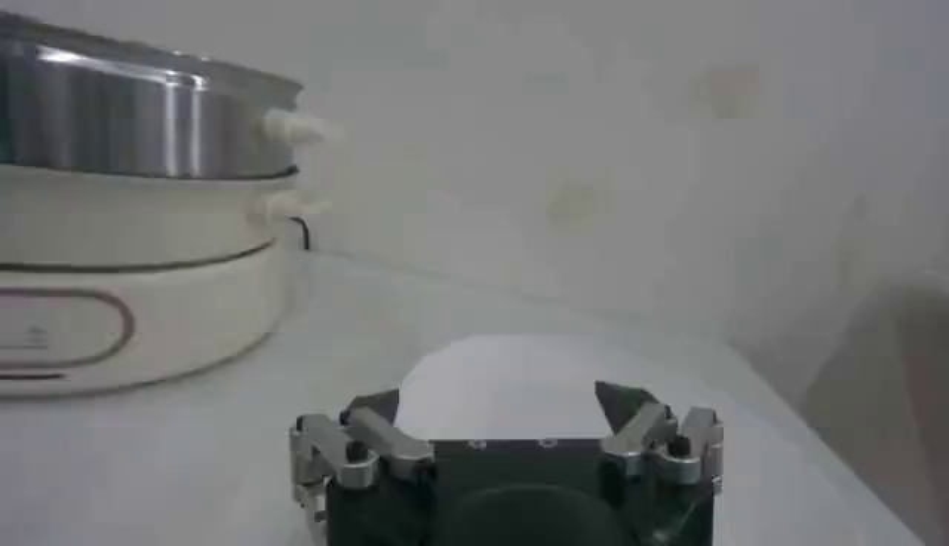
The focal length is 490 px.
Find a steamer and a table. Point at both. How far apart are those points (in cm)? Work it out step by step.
Steamer: pixel (126, 223), depth ≈ 29.5 cm
Table: pixel (178, 462), depth ≈ 28.1 cm
Difference in the image plane ≈ 14.8 cm
Depth difference = 29.5 - 28.1 = 1.4 cm
Straight-line distance = sqrt(difference in the image plane^2 + depth difference^2) = sqrt(14.8^2 + 1.4^2) = 14.9 cm
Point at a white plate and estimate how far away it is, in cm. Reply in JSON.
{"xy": [547, 379], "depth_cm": 44.4}
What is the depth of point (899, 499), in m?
0.716
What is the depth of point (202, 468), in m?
0.280
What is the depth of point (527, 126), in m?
0.629
